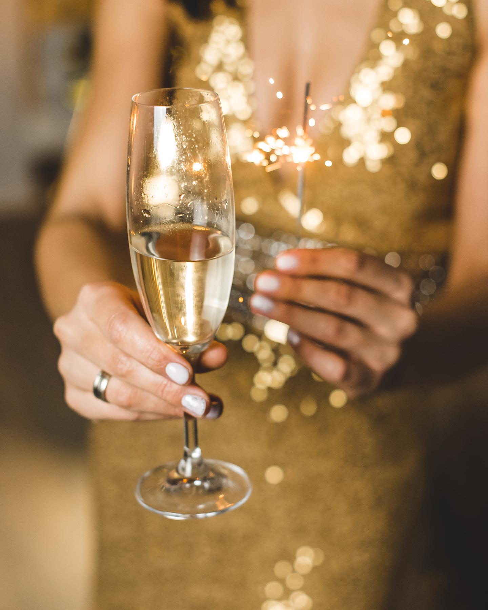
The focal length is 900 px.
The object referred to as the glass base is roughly 6.5 cm long.
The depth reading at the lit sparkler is 47.4 cm.
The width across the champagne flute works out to 4.9 cm.
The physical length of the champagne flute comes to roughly 21.5 cm.
